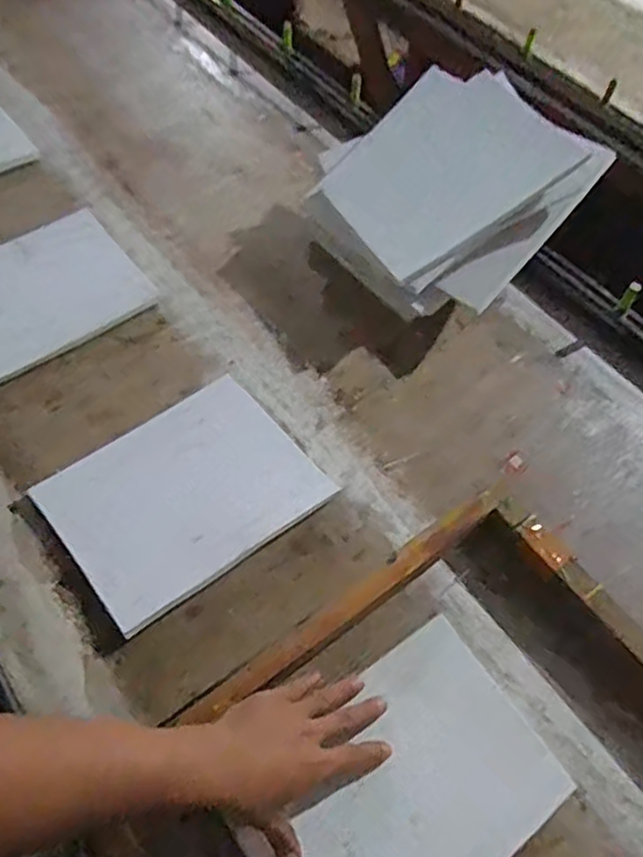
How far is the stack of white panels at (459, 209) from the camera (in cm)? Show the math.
Edge pixels: (523, 101), (361, 283)
Real size ~ 31.2 cm
Size in pixels = sqrt((523 - 361)**2 + (283 - 101)**2) = 244 px
Focal length ~ 660 px
Depth = focal length * real size / size in pixels = 660 * 31.2 / 244 = 84.4 cm
